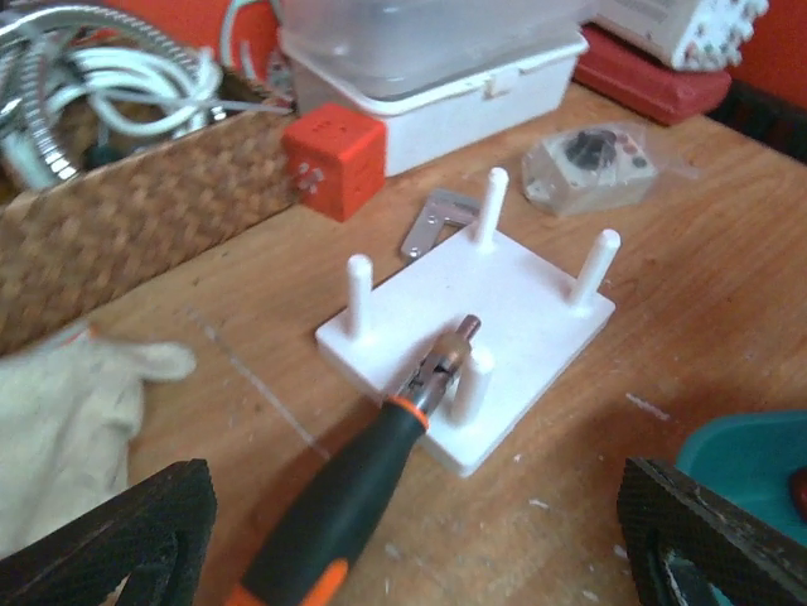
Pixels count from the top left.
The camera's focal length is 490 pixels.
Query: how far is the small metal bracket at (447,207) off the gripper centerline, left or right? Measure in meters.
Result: Something like 0.023m to the right.
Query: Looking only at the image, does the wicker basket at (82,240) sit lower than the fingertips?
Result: No.
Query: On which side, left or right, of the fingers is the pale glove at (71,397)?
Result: The answer is left.
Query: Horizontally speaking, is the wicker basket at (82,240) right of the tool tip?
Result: No
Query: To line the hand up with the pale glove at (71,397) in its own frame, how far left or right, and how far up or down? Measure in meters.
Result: The gripper should go 0.167m to the left and 0.069m down.
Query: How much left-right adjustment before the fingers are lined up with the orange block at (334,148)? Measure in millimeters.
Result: Approximately 58mm to the left.
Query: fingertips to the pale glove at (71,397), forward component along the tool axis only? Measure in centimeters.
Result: Close to 12.1cm.
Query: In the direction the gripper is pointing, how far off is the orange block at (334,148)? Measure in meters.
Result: 0.284m.
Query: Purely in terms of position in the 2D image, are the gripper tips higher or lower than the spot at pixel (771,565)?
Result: The gripper tips are higher in the 2D image.
